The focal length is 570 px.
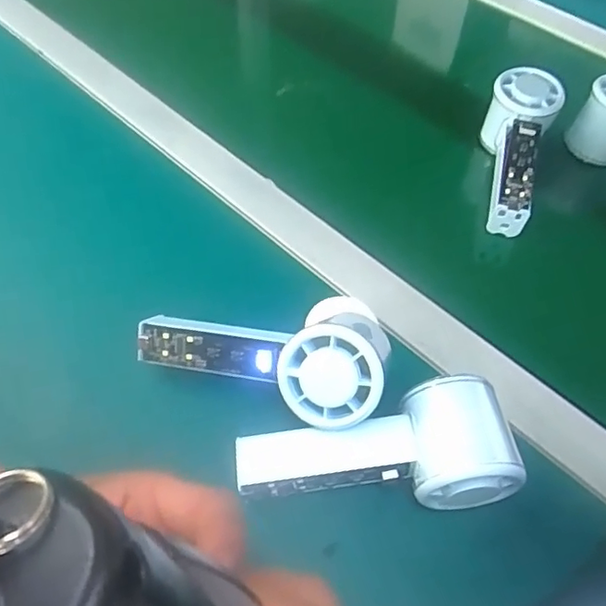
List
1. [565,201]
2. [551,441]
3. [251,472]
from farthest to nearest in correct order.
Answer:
1. [565,201]
2. [551,441]
3. [251,472]

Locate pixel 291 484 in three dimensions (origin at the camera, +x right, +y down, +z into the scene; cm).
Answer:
(-0.6, 9.9, 31.1)

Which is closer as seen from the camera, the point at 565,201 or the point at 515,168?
the point at 515,168

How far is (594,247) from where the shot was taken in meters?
0.56

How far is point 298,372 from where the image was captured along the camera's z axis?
1.021ft

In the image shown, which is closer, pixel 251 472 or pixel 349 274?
pixel 251 472

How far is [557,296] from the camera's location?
592mm

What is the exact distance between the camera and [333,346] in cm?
30.8

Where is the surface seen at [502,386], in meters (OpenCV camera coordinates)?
(0.132, 0.055, 0.376)

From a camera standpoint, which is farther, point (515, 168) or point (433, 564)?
point (515, 168)

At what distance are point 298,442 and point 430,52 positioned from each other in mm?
709

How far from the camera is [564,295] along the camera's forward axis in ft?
1.93

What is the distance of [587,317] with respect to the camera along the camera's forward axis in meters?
0.58

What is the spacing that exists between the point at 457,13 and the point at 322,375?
0.64 meters

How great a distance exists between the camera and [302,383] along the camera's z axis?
311 millimetres

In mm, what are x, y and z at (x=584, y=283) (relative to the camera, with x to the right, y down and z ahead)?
(285, -20, 575)

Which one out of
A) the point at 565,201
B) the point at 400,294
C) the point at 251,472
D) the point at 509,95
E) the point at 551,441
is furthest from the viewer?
the point at 565,201

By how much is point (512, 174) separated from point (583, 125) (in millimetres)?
107

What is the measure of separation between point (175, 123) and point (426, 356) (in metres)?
0.31

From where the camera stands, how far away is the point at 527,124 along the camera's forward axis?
46.1 cm

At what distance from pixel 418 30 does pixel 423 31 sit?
11mm

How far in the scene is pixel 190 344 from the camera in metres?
0.34

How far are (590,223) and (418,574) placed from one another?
39.0 cm
